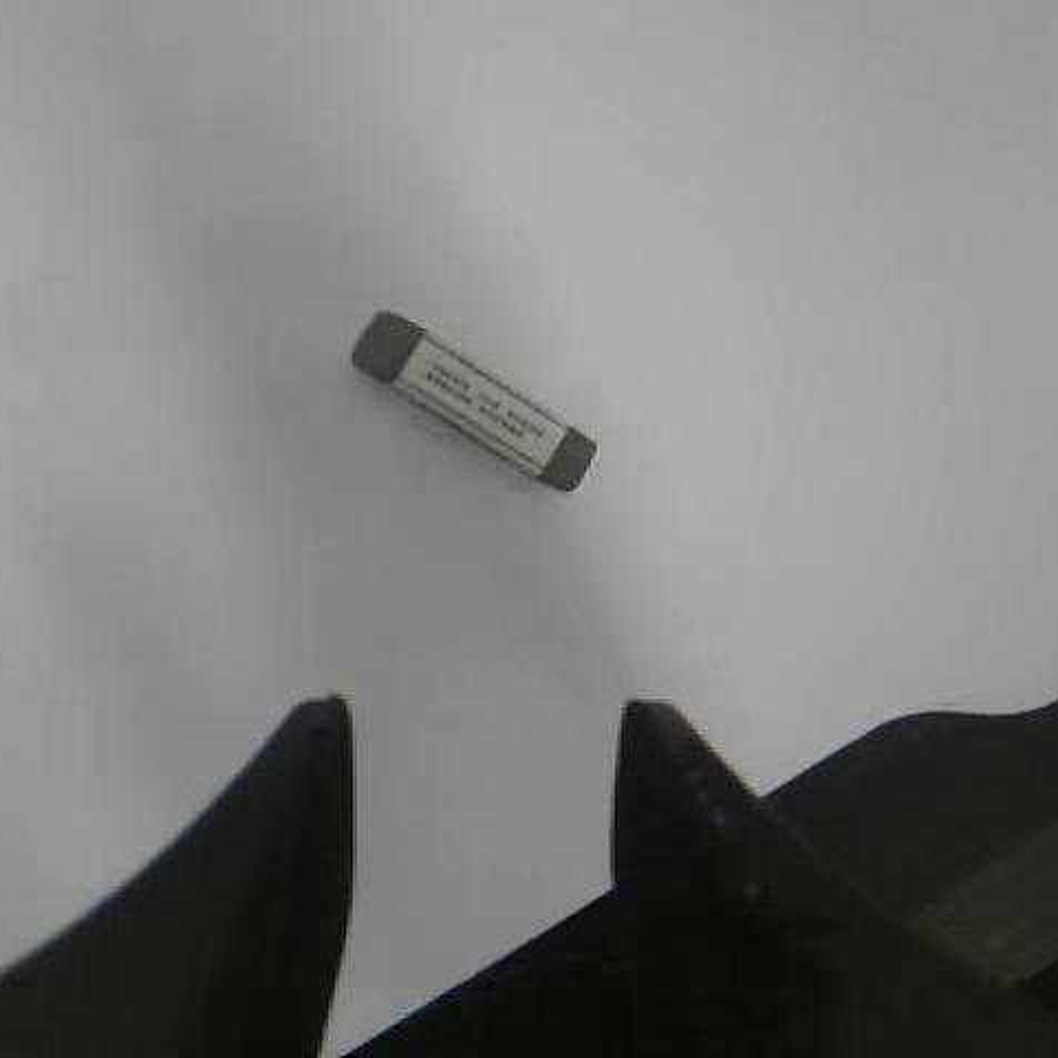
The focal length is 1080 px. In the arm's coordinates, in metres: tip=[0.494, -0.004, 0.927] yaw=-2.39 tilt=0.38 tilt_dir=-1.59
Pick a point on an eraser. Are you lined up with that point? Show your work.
Eraser: pixel (395, 351)
Where the gripper would land: (305, 554)
Offset right in the picture ≈ 0.022 m
Offset up in the picture ≈ 0.051 m
Picture right, in the arm's axes = (cos(yaw), sin(yaw)) = (cos(-2.39), sin(-2.39)) = (-0.731, -0.683)
Picture up, in the arm's axes = (-sin(yaw), cos(yaw)) = (0.683, -0.731)
Move = offset right × picture right + offset up × picture up = 0.022 × (-0.731, -0.683) + 0.051 × (0.683, -0.731) = (0.019, -0.052) m
Target = tip + move = (0.494, -0.004) + (0.019, -0.052) = (0.513, -0.056) m
Length of the move = √(0.019² + (-0.052)²) = 0.055 m
Lined up (within 0.02 m)? 0.055 ≥ 0.02, so no
